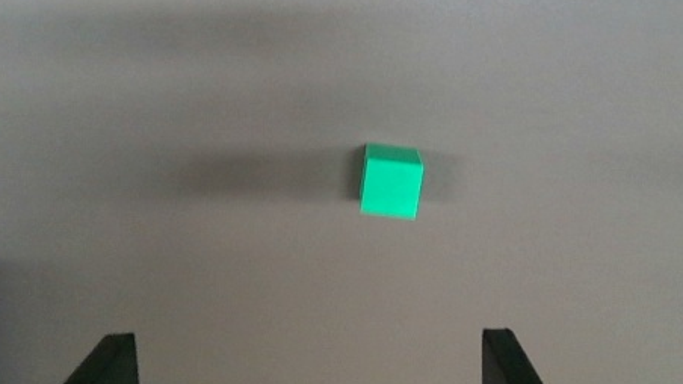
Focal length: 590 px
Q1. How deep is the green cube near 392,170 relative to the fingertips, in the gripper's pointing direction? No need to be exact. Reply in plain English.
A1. The axial distance from the jaws to the green cube near 392,170 is 0.20 metres.

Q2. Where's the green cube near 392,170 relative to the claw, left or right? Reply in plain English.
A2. Measured against the claw, the green cube near 392,170 lies right.

